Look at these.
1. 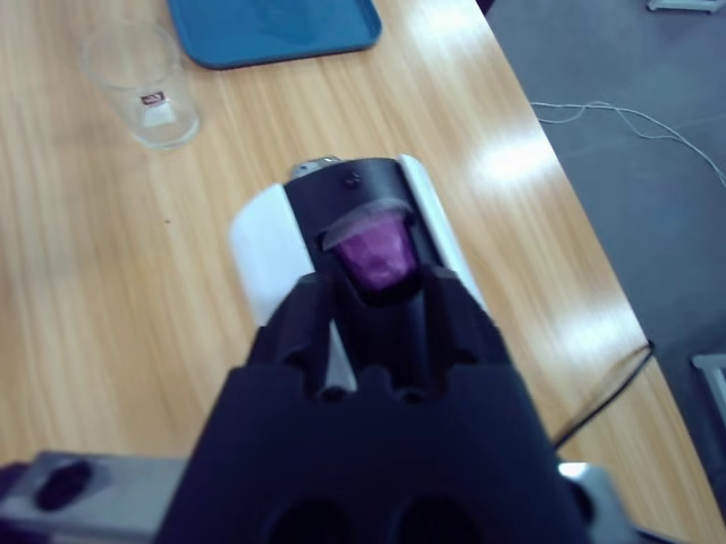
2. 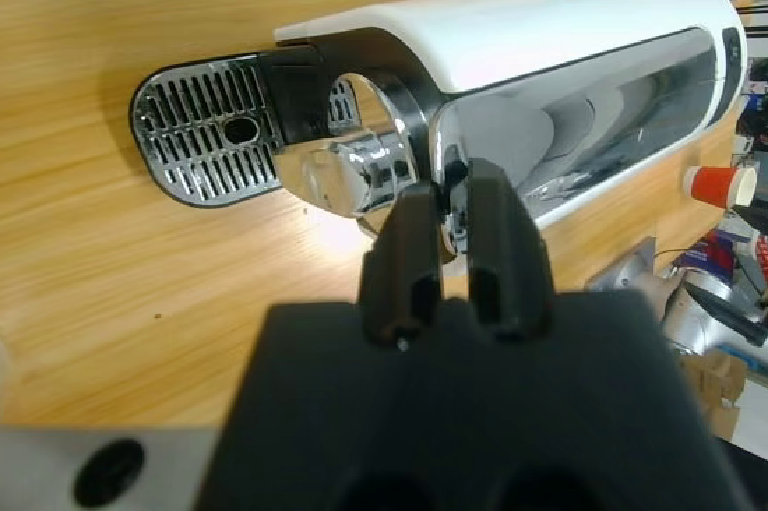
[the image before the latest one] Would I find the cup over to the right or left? left
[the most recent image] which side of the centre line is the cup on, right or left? right
